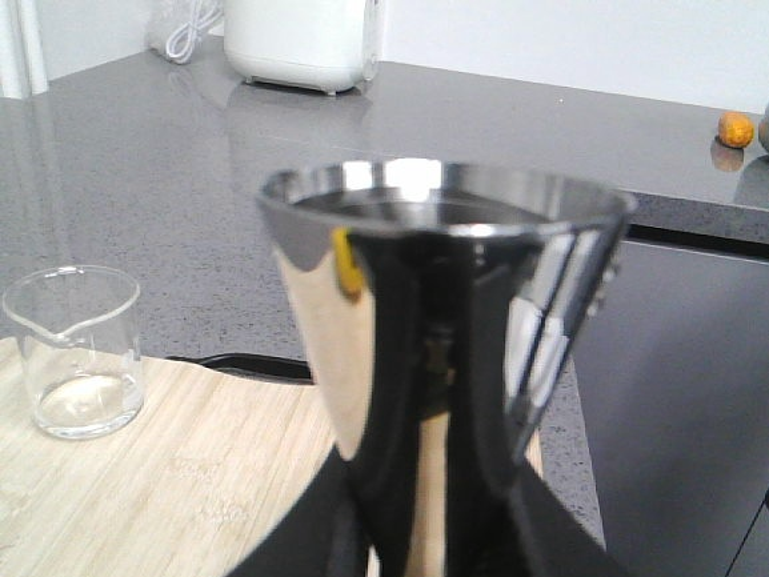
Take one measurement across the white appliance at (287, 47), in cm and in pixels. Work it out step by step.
Real span ≈ 21.7 cm
Opposite edges: (224, 47), (377, 47)
Apparent span = 377 − 224 = 153 px
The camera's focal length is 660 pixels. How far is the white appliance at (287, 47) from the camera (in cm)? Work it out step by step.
Depth = focal length × real span / apparent span = 660 × 21.7 / 153 = 93.6 cm
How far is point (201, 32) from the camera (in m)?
1.018
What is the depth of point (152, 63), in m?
0.985
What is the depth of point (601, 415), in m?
0.904
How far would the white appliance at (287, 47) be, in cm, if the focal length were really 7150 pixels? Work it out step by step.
Depth = focal length × real span / apparent span = 7150 × 21.7 / 153 = 1014.1 cm
